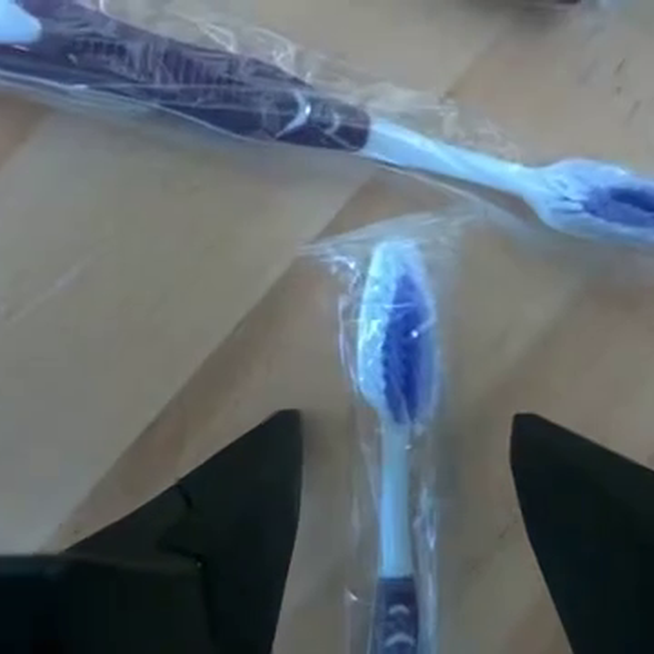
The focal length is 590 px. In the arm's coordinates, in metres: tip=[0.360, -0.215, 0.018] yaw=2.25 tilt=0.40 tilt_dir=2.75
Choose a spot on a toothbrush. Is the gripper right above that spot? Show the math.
Toothbrush: at (48, 44)
Going straight down, the gripper lands at: (408, 435)
Gap right in the image ~ -0.056 m
Gap up in the image ~ 0.063 m
Image right, in the arm's axes = (cos(yaw), sin(yaw)) = (cos(2.25), sin(2.25)) = (-0.628, 0.778)
Image up, in the arm's axes = (-sin(yaw), cos(yaw)) = (-0.778, -0.628)
Move = gap right * image right + gap up * image up = -0.056 * (-0.628, 0.778) + 0.063 * (-0.778, -0.628) = (-0.014, -0.083) m
New position = tip + move = (0.360, -0.215) + (-0.014, -0.083) = (0.346, -0.298) m
Distance to move = sqrt((-0.014)**2 + (-0.083)**2) = 0.084 m
Lined up (within 0.02 m)? 0.084 >= 0.02, so no
